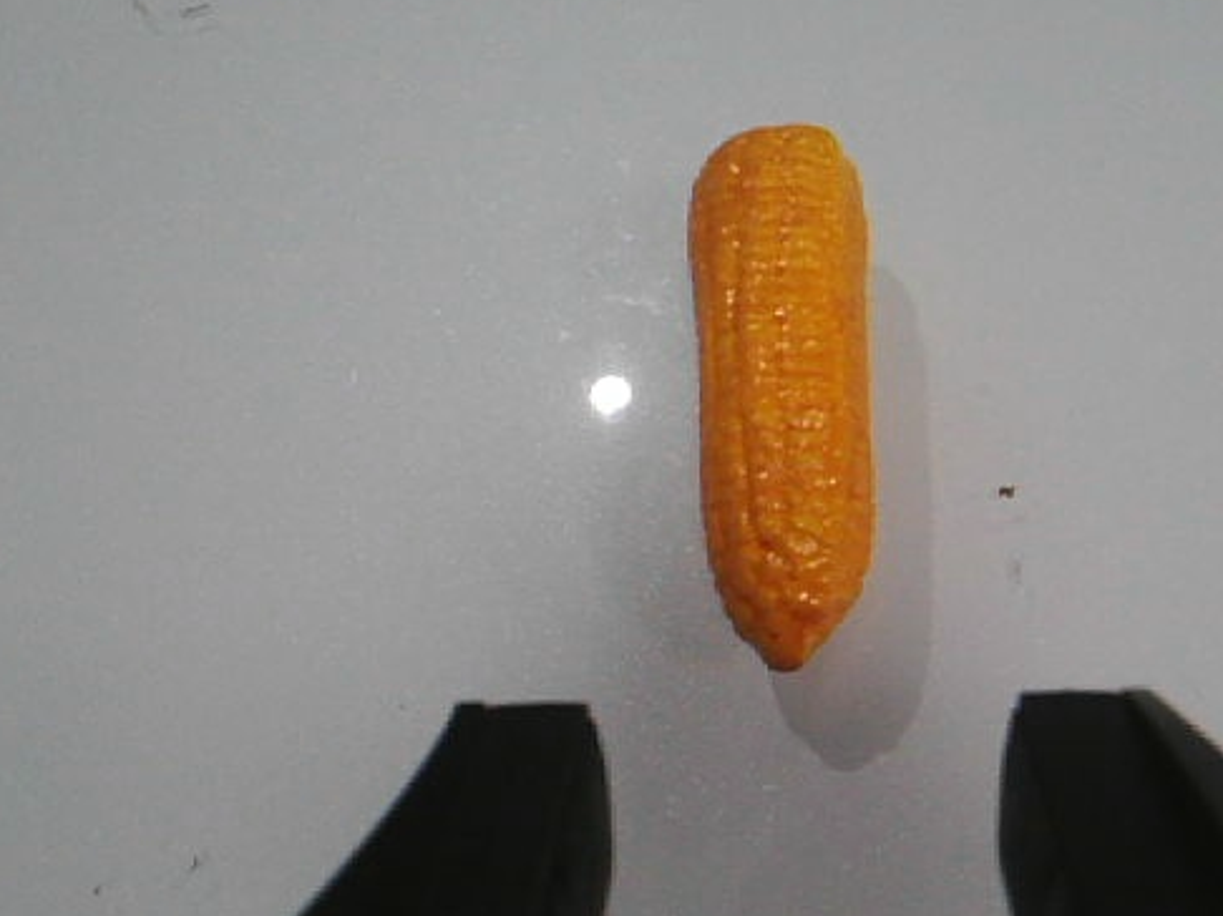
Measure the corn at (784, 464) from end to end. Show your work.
Actual span ≈ 13.2 cm
Edge pixels: (775, 127), (790, 667)
Span in pixels = √((790 − 775)² + (667 − 127)²) = 540 px
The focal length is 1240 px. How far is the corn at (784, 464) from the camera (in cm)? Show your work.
Distance from the camera = focal length × actual span ÷ span in pixels = 1240 × 13.2 ÷ 540 = 30.3 cm
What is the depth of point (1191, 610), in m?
0.283
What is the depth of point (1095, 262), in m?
0.328
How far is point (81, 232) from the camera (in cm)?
37.7
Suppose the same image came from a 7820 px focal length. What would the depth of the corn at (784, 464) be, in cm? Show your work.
Distance from the camera = focal length × actual span ÷ span in pixels = 7820 × 13.2 ÷ 540 = 191.2 cm
